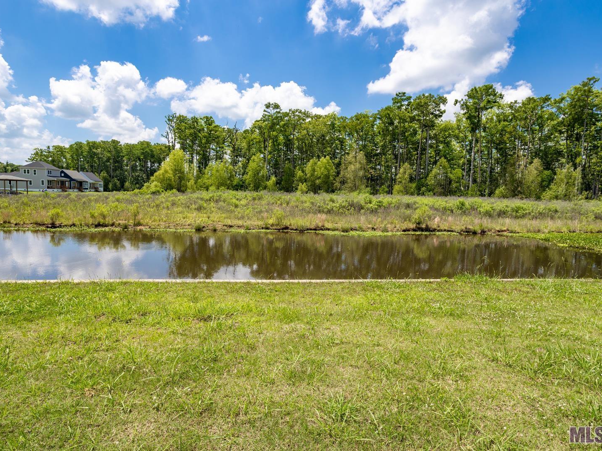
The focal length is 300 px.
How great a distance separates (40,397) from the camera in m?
2.72

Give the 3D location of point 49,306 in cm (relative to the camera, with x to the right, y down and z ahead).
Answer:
(-413, 132, 479)

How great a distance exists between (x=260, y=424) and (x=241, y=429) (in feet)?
0.53

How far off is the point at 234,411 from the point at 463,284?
20.9 ft

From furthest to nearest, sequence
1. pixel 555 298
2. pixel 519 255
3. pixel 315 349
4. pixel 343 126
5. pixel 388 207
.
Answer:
1. pixel 343 126
2. pixel 388 207
3. pixel 519 255
4. pixel 555 298
5. pixel 315 349

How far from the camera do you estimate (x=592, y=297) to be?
6.18 m

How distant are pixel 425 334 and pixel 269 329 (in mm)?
2211

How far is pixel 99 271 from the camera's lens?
334 inches

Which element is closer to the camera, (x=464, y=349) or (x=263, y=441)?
(x=263, y=441)

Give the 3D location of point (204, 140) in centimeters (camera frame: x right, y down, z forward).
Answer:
(-1812, -1581, 5513)

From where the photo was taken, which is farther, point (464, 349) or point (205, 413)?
point (464, 349)

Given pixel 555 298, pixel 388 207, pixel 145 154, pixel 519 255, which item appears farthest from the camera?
pixel 145 154

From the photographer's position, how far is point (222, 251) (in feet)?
40.1

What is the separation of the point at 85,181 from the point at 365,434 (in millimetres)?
80005

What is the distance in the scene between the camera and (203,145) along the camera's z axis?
55.9 meters

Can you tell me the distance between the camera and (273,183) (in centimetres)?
3991

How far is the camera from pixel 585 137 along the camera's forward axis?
43.2 m

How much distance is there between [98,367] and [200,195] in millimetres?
27100

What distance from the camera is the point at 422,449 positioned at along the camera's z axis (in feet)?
8.01

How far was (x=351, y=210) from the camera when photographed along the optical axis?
22992mm

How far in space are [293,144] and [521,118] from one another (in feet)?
115

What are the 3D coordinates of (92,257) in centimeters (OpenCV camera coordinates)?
(-727, 109, 1020)
